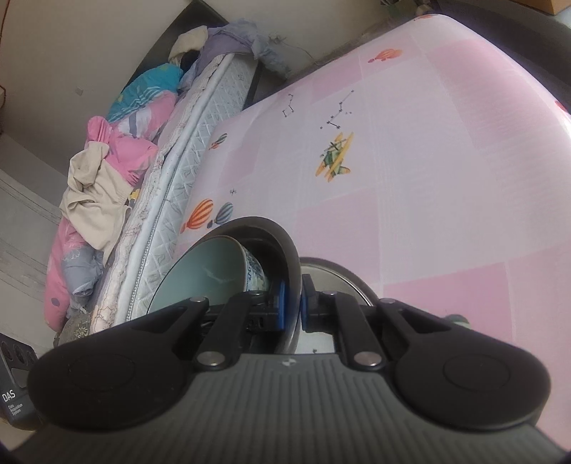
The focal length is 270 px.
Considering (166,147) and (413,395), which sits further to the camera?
(166,147)

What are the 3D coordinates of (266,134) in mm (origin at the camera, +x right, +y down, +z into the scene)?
(-41, -151, 462)

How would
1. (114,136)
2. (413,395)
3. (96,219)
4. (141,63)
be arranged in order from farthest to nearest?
(141,63), (114,136), (96,219), (413,395)

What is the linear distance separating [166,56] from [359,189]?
1.934m

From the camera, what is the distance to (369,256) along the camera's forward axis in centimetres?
22.1

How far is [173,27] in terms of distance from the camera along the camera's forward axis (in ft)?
4.407

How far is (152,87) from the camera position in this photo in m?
1.259

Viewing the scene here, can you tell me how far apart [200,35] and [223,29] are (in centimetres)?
21.3

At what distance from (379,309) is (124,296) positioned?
27.32 inches

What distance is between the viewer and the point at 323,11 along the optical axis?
50.56 inches

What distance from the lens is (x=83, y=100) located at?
1.809 meters

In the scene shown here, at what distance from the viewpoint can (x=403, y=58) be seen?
1.020 feet

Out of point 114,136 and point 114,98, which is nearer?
point 114,136

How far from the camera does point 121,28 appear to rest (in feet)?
4.240

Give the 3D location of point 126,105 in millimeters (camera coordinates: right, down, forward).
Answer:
(-1032, -713, 1350)

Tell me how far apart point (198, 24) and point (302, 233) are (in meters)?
1.792

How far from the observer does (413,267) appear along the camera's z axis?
7.47 inches

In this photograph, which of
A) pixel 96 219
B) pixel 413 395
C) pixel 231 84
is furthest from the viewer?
pixel 231 84

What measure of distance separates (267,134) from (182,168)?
0.516 meters

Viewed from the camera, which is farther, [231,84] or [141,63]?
[141,63]

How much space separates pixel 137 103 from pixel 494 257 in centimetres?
172.2

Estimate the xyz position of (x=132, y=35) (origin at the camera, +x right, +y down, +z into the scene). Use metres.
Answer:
(-1.156, -1.352, 1.367)

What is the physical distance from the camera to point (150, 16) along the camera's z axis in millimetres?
1267
